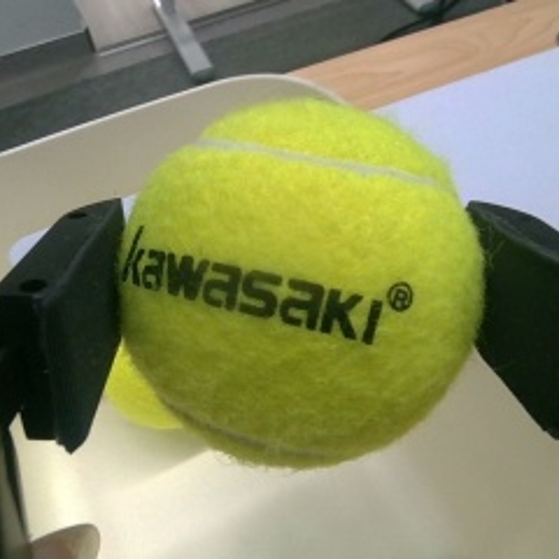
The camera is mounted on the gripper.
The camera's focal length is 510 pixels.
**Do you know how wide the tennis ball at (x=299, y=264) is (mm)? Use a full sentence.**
Edge to edge, the tennis ball at (x=299, y=264) spans 69 mm.

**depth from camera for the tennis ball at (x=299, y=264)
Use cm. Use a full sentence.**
From the lens, the tennis ball at (x=299, y=264) is about 8.4 cm away.

